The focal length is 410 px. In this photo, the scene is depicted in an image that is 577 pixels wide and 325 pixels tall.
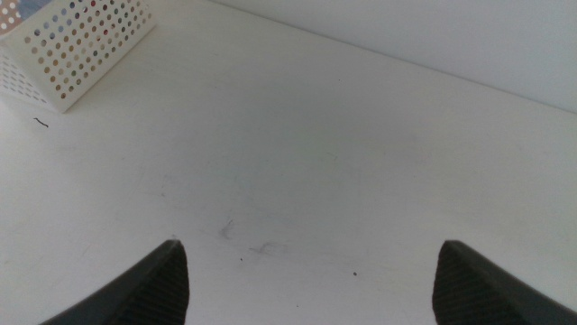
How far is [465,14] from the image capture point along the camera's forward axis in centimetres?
53.9

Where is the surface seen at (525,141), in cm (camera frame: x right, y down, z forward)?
(30.6, -2.6, 53.0)

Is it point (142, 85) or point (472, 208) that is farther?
point (142, 85)

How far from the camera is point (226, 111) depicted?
1.897 feet

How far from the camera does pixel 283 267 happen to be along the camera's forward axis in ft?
1.45

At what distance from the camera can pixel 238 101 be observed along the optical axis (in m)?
0.59

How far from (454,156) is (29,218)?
527 millimetres

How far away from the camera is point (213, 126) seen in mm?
563

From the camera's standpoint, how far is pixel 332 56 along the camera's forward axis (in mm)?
646

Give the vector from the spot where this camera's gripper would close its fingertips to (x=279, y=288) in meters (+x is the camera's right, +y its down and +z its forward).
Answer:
(-0.016, 0.101, 0.310)

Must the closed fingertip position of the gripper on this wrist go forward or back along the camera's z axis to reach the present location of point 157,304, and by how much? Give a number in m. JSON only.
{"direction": "back", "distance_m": 0.023}

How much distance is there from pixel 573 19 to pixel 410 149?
23.6 cm

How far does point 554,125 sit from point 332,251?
350 mm

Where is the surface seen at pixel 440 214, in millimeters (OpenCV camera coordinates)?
(175, 61, 472)

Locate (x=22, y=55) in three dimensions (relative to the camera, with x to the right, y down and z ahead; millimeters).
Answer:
(-322, -128, 493)

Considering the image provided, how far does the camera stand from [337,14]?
0.64 metres

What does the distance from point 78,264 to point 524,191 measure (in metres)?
0.52

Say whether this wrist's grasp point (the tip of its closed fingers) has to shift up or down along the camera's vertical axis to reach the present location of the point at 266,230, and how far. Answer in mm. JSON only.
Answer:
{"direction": "down", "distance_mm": 48}

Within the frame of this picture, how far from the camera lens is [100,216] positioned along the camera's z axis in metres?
0.49

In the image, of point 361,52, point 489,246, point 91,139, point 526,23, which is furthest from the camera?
point 361,52

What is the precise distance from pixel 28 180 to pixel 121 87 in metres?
0.18

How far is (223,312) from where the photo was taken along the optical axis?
1.364 ft

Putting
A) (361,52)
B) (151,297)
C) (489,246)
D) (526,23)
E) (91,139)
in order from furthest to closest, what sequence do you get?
(361,52) → (91,139) → (526,23) → (489,246) → (151,297)

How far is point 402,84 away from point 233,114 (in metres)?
0.25

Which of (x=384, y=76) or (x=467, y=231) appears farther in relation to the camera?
(x=384, y=76)

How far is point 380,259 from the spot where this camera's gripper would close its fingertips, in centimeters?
34.5

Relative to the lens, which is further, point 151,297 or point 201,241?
point 201,241
